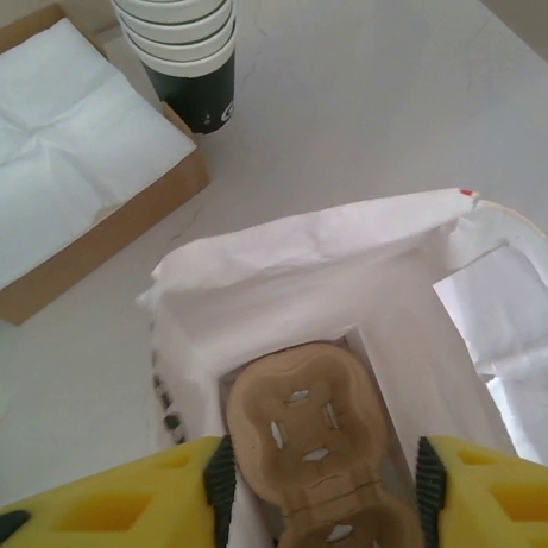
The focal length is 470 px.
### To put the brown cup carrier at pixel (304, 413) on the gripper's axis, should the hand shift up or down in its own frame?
down

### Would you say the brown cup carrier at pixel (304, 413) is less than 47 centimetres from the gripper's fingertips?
yes

